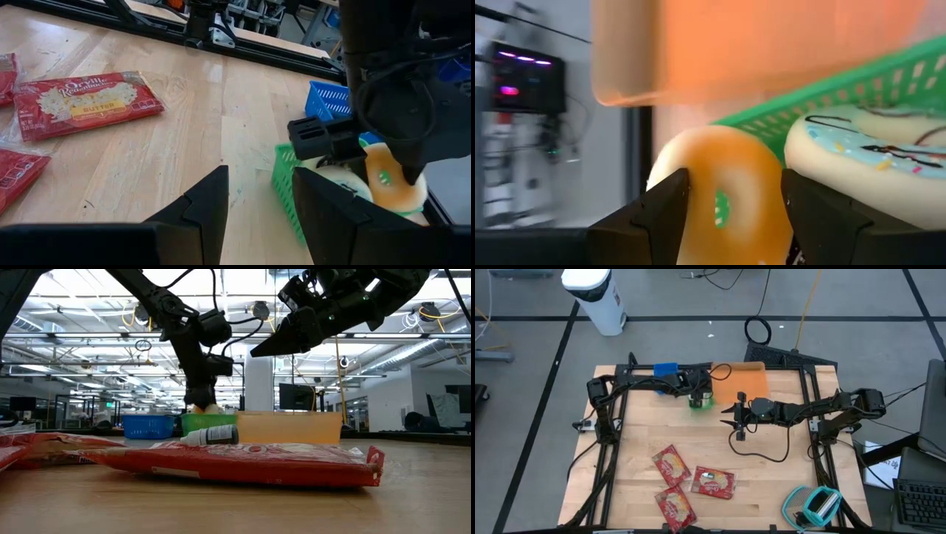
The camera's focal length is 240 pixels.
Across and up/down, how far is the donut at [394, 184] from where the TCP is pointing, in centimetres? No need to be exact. right: 16, down: 8
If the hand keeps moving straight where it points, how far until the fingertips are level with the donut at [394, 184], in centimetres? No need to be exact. 12
